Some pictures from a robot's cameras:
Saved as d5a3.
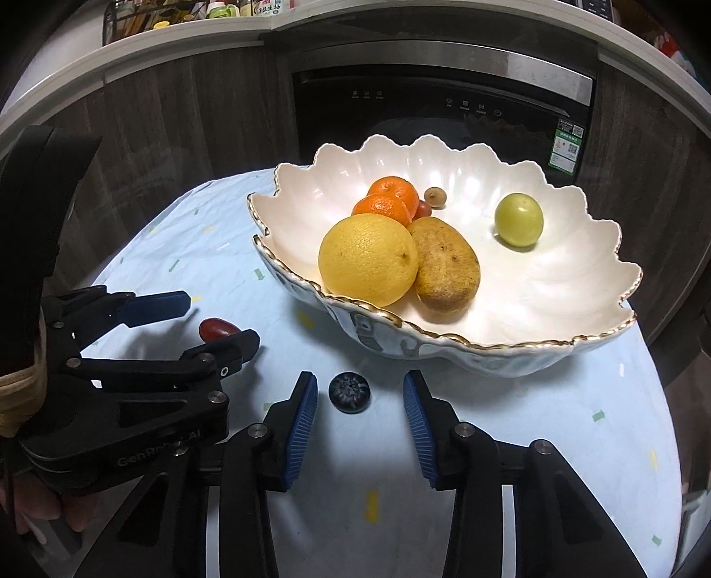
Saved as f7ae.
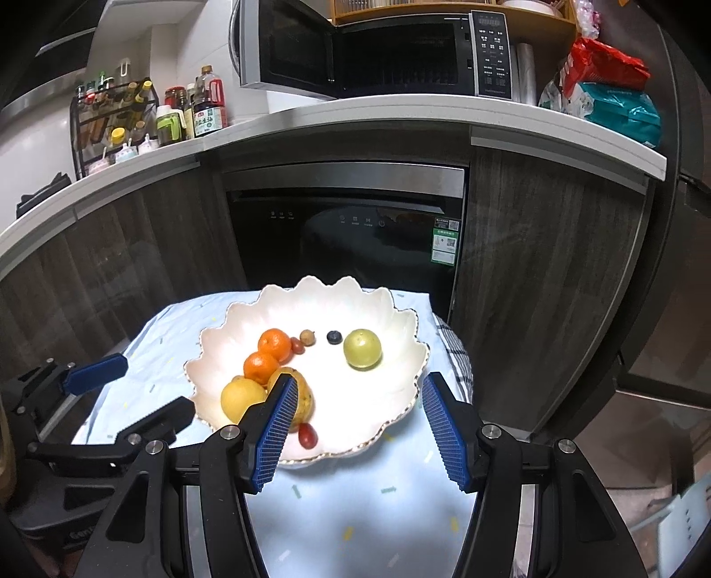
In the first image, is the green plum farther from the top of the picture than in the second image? no
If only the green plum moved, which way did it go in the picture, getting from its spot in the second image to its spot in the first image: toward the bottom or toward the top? toward the top
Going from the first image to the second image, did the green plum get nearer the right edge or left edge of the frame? left edge
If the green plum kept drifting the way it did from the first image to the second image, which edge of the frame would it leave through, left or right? left
